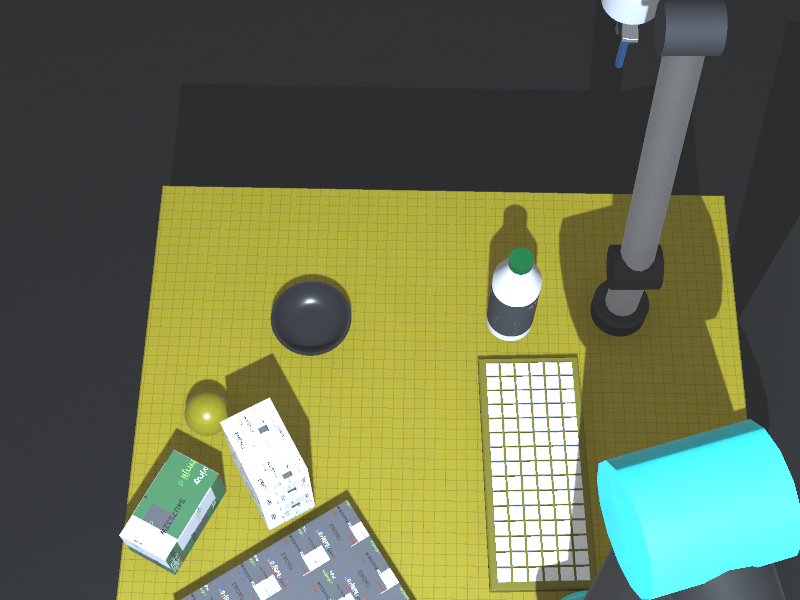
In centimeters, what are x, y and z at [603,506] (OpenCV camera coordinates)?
(16.2, 16.4, 101.5)

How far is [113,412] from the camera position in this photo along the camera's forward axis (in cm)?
245.1

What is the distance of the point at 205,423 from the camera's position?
158.0 cm

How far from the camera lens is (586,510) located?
157.0cm

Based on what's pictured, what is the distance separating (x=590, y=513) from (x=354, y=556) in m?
0.295

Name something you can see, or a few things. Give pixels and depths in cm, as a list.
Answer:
- bottle [514, 296]: 156.5 cm
- ball [206, 412]: 157.8 cm

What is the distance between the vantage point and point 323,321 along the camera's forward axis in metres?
1.687

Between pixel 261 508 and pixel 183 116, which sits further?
pixel 183 116

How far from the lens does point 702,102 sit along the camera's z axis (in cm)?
275.9

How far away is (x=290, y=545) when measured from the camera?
1528mm

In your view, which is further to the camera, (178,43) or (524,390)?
(178,43)

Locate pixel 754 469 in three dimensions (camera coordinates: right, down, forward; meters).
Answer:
(0.260, 0.124, 0.936)

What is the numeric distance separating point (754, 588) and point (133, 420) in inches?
65.99

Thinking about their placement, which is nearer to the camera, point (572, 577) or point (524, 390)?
point (572, 577)

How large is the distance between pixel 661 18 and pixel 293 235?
2.145 ft

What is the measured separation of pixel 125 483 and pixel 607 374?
1099 mm

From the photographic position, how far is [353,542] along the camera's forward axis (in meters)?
1.530

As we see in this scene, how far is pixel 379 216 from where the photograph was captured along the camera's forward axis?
176.0 cm
